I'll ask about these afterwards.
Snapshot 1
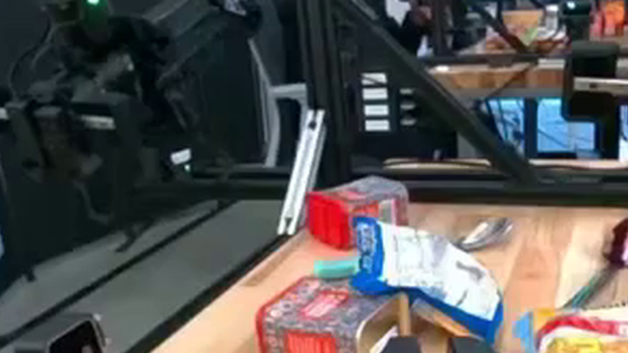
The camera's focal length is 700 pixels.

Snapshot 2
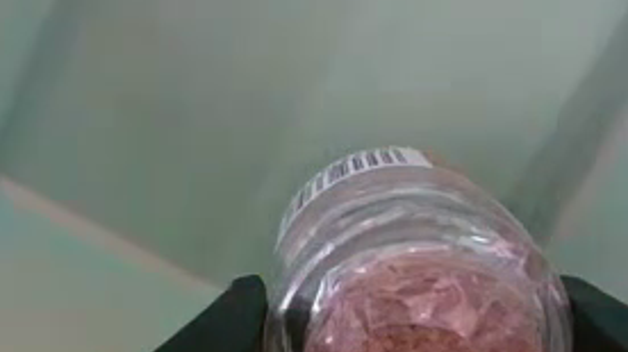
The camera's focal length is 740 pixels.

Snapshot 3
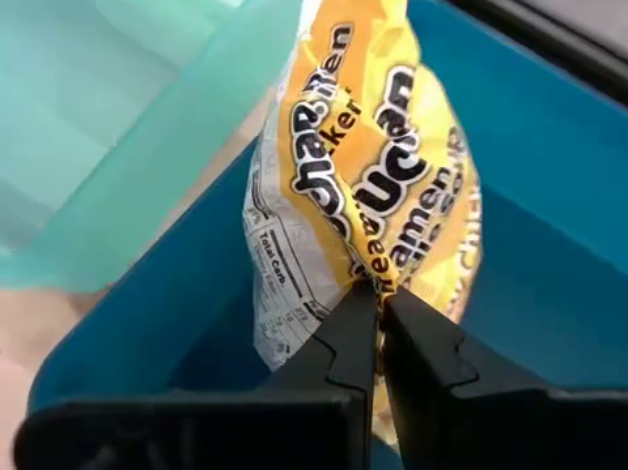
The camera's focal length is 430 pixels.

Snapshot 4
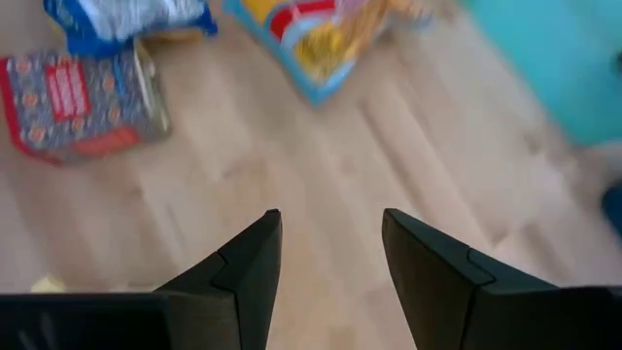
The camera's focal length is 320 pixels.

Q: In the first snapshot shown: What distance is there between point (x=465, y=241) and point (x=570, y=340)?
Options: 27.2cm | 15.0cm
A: 27.2cm
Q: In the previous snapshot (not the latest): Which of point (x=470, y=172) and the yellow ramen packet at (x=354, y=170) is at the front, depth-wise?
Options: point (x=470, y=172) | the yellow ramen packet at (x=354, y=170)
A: the yellow ramen packet at (x=354, y=170)
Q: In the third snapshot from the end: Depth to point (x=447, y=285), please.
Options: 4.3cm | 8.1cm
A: 8.1cm
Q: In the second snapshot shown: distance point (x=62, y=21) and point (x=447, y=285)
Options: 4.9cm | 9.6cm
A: 9.6cm
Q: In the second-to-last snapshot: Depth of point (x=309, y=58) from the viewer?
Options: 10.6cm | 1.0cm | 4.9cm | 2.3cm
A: 10.6cm
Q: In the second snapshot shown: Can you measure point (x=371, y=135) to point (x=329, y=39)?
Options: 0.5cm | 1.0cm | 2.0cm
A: 2.0cm
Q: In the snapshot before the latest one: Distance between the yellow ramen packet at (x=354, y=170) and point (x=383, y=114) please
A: 1.8cm
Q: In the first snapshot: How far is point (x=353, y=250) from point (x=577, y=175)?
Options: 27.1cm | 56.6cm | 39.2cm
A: 27.1cm
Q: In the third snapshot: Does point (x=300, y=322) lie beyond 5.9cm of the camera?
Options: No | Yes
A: Yes
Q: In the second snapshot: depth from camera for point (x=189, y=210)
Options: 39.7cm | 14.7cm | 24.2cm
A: 14.7cm
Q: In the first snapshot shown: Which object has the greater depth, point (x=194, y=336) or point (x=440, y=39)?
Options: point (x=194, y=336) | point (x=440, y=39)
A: point (x=440, y=39)
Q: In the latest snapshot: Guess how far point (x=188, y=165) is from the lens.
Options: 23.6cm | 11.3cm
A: 23.6cm
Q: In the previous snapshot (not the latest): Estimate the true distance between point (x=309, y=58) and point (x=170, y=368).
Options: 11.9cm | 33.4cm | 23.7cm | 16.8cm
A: 11.9cm
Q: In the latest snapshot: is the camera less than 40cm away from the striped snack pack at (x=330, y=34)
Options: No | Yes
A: Yes
